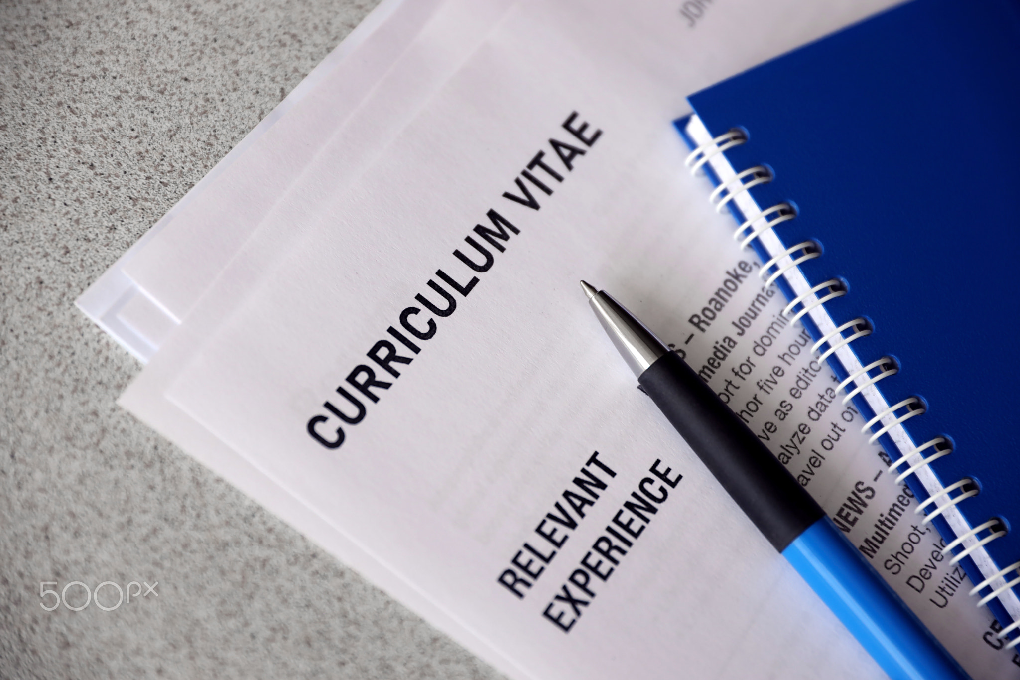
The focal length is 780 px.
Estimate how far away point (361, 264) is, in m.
0.145
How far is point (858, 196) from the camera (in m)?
0.160
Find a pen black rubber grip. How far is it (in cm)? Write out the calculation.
Pixel: (731, 452)
Opposite edges: (652, 364), (801, 531)
Size in the image = √((801 − 652)² + (531 − 364)²) = 224 px
Actual size ≈ 4.0 cm
Depth = focal length × actual size ÷ size in the image = 780 × 4.0 ÷ 224 = 13.9 cm
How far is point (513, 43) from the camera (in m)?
0.160
